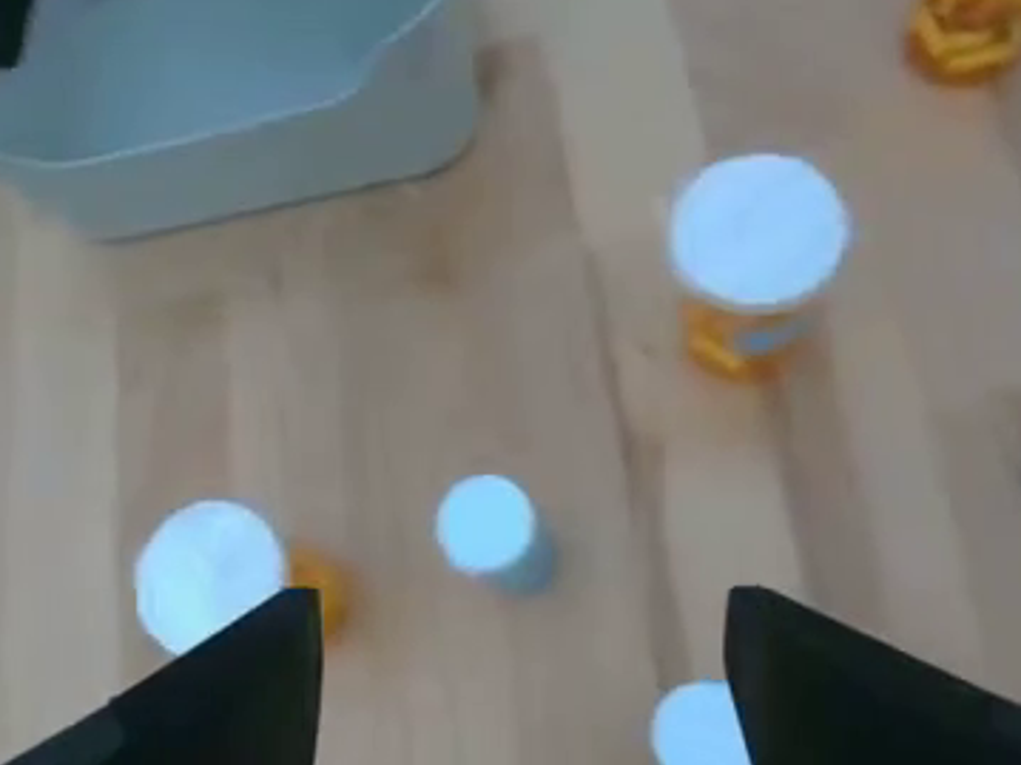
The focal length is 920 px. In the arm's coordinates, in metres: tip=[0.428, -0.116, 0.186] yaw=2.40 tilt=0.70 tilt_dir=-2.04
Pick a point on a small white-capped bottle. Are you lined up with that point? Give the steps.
Small white-capped bottle: pixel (701, 740)
Where the gripper would land if it went straight down: (613, 720)
Gap right in the picture ~ 0.024 m
Gap up in the picture ~ -0.008 m
Picture right, in the arm's axes = (cos(yaw), sin(yaw)) = (cos(2.40), sin(2.40)) = (-0.737, 0.675)
Picture up, in the arm's axes = (-sin(yaw), cos(yaw)) = (-0.675, -0.737)
Move = gap right * picture right + gap up * picture up = 0.024 * (-0.737, 0.675) + (-0.008) * (-0.675, -0.737) = (-0.012, 0.022) m
New position = tip + move = (0.428, -0.116) + (-0.012, 0.022) = (0.416, -0.094) m
Length of the move = sqrt((-0.012)**2 + 0.022**2) = 0.025 m
Lined up (within 0.02 m)? 0.025 >= 0.02, so no
